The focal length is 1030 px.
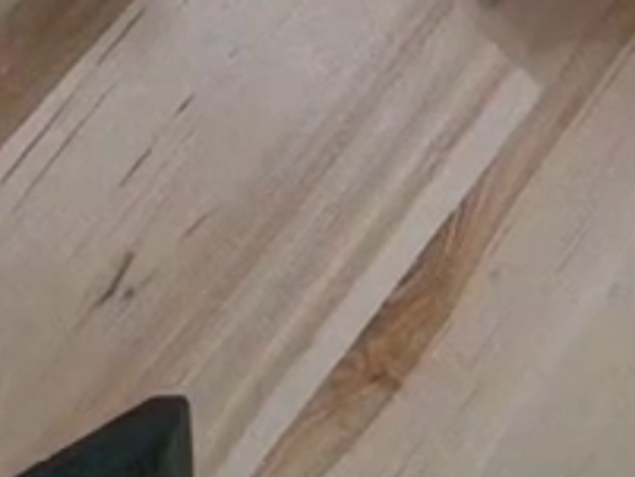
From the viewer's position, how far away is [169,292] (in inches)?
9.10

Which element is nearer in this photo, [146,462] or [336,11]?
[146,462]

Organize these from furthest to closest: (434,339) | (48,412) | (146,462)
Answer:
(434,339) → (48,412) → (146,462)

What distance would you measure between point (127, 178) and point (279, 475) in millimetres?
75

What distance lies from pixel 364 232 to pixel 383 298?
16 millimetres

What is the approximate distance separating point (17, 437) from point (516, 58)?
0.15 meters

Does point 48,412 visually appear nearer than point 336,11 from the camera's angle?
Yes

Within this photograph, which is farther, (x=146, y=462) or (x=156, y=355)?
(x=156, y=355)

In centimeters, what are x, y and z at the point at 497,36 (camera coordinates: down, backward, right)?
(-5.0, -25.6, 4.5)

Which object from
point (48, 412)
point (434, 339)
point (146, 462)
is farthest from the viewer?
point (434, 339)

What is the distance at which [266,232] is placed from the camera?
0.24 m

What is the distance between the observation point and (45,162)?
0.23m

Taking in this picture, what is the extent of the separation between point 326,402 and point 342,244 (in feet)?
0.12

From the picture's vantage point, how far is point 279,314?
237 millimetres

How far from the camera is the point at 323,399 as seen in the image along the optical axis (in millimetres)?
238

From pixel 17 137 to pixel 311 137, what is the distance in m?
0.07

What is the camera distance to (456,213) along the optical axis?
0.25 metres

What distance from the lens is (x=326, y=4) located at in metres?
0.25

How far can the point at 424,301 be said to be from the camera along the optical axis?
246 millimetres

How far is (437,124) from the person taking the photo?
0.821 feet

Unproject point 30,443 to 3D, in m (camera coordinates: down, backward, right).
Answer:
(0.044, -0.221, -0.062)

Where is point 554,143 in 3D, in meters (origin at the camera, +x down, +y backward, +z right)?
(-0.024, -0.257, 0.060)

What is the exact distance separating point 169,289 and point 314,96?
57 millimetres
